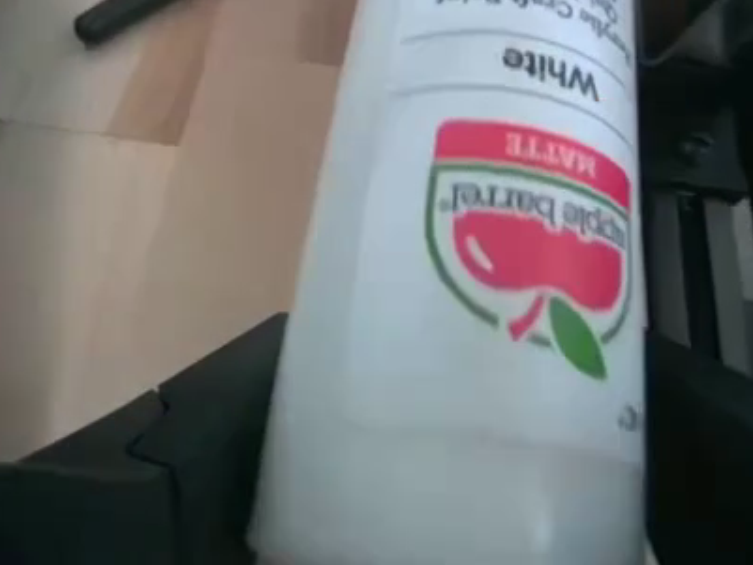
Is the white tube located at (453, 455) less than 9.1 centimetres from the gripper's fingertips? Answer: yes
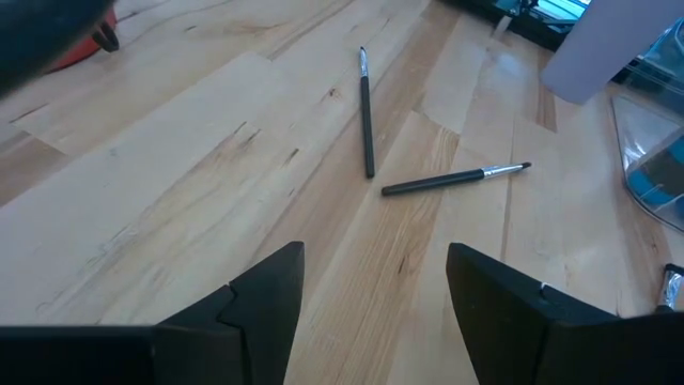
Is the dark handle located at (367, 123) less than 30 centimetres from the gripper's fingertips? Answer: yes
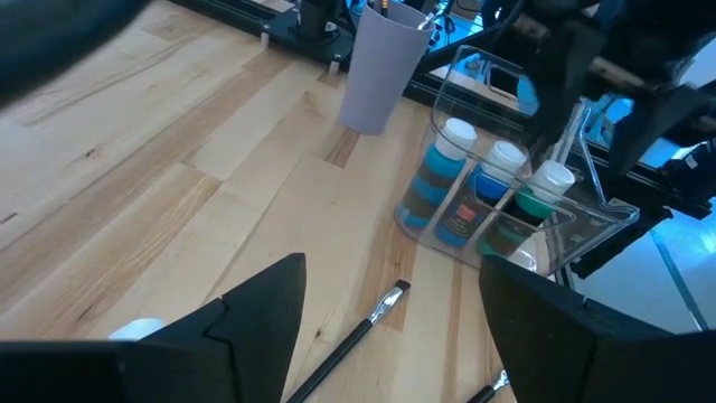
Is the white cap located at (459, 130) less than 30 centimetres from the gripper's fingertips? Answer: yes
